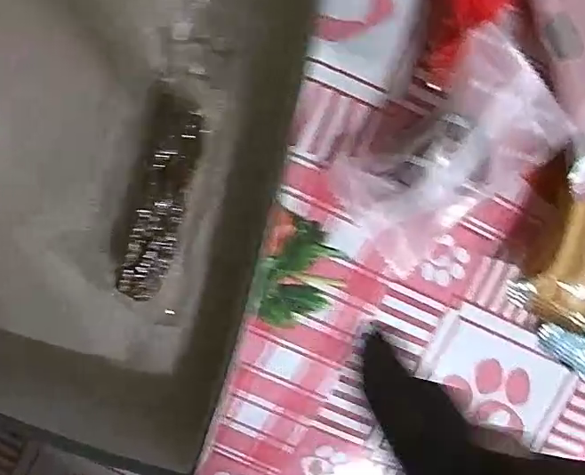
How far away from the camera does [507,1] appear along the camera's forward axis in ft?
0.70

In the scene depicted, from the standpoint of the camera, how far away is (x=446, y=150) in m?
0.23

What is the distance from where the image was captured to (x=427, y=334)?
0.24 metres

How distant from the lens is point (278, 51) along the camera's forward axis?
0.722 feet

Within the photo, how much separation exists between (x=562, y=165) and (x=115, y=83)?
0.672 ft

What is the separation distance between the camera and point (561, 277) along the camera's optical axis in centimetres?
22.9

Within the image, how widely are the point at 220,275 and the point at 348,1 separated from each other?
0.425 ft

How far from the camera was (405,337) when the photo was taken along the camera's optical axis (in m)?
0.24

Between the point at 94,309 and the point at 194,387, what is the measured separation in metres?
0.06

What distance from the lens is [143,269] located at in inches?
9.24

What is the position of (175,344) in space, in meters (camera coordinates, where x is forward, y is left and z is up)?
(0.242, 0.051, -0.049)

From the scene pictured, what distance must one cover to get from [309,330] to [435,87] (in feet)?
0.39

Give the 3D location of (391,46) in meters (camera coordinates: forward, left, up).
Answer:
(0.221, -0.045, 0.078)

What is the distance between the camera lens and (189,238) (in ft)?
0.77

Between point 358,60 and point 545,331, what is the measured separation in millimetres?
155

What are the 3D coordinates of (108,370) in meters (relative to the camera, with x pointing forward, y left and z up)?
(0.244, 0.084, -0.064)

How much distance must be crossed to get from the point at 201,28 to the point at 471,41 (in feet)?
0.38

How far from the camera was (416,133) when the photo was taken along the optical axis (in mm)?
228
